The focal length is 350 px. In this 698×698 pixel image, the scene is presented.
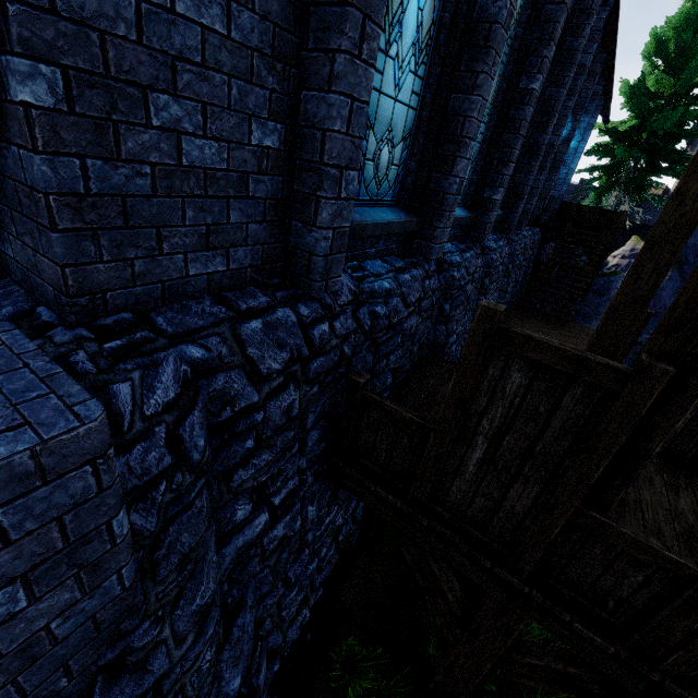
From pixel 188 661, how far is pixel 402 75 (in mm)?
5633

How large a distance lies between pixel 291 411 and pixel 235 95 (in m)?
2.44

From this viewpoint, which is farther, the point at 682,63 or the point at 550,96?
the point at 682,63

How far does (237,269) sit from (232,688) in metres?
3.40

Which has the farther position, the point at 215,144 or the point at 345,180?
the point at 345,180

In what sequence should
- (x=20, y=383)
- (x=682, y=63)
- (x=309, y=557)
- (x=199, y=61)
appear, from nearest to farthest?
1. (x=20, y=383)
2. (x=199, y=61)
3. (x=309, y=557)
4. (x=682, y=63)

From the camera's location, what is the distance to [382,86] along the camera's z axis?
3.69m

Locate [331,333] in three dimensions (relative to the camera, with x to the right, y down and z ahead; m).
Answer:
(-0.19, -0.16, 3.61)

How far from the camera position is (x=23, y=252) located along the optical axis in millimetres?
2219

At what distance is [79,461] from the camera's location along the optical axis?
1.32 m

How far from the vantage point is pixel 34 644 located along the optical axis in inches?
58.1

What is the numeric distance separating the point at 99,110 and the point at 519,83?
302 inches

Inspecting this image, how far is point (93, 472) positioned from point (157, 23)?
229cm

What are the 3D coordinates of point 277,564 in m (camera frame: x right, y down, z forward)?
(-0.73, 2.20, 3.57)

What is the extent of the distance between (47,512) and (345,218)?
2.86 meters

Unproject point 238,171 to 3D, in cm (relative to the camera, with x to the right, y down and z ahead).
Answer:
(-83, -133, 262)

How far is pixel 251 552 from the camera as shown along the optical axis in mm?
3193

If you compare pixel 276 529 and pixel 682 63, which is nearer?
pixel 276 529

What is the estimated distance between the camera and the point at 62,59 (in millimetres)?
1635

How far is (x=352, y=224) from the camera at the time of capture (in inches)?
151

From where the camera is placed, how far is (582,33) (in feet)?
26.5

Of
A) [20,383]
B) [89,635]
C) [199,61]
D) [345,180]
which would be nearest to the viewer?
[20,383]

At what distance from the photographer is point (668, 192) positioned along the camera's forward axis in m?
35.2
